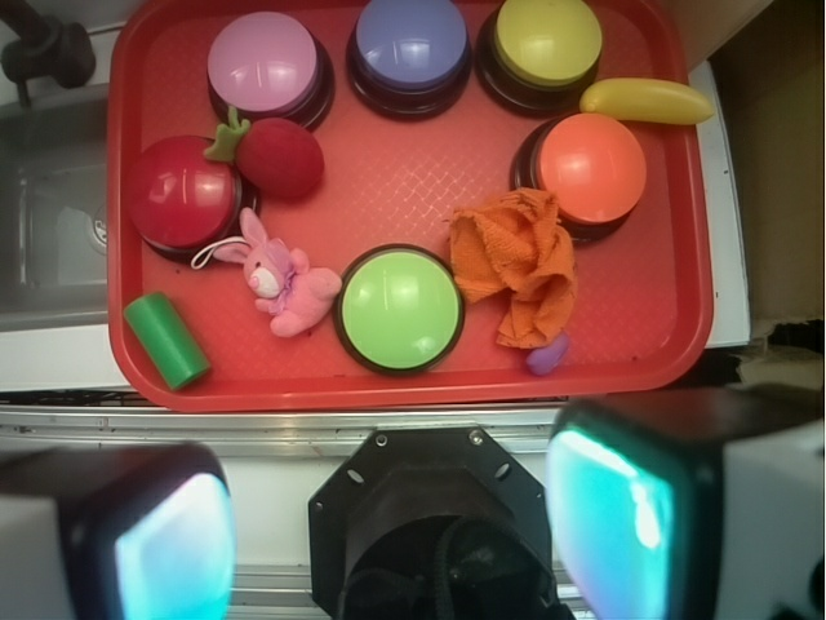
object width the green button at (399, 306) = 3.2 inches
depth of the red tray = 11.5 inches
direct distance the green button at (399, 306)–the orange button at (593, 167) = 5.8 inches
